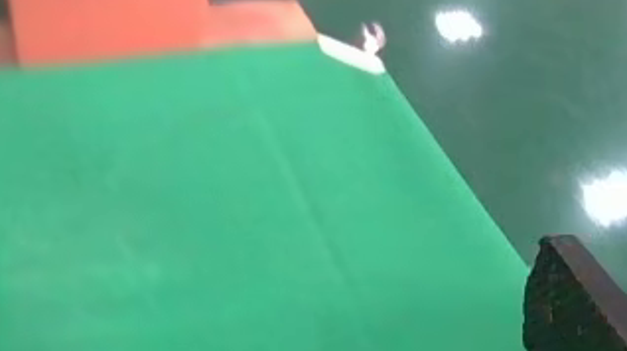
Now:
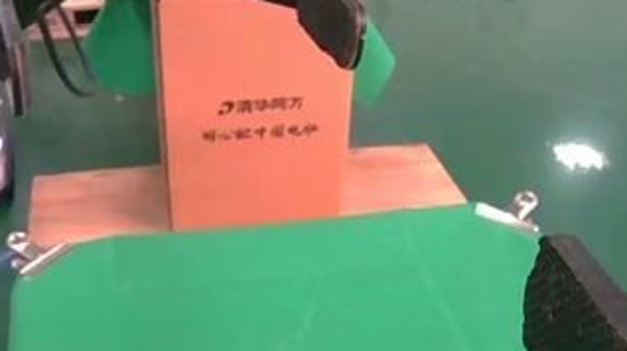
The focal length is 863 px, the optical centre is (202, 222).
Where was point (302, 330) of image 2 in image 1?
[114, 174]
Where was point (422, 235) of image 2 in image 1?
[258, 75]
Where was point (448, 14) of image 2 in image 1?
out of view
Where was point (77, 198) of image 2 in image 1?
out of view
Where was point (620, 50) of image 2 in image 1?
out of view
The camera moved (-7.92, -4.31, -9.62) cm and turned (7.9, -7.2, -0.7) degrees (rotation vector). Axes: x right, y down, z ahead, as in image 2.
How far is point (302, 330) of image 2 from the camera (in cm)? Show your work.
In image 1: (114, 174)
Lens distortion: small
With the camera's turn undone = (114, 174) rotated by (-7.9, 7.2, 0.7) degrees = (223, 293)
Parallax in x = 223 - 302 = -79 px
Pixels from centre = 223 - 202 = 21 px
Depth = (focal length * move right - pixels from centre * move ahead) / parallax = (863 * (-7.92) - 21 * (-9.62)) / (-79) = (-6834.96 - (-202.02)) / (-79) = -6632.94 / (-79) = 84.0 cm
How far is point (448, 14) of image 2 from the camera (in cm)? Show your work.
In image 1: out of view, so can't triangulate
Depth by eye ≈ 286.2 cm
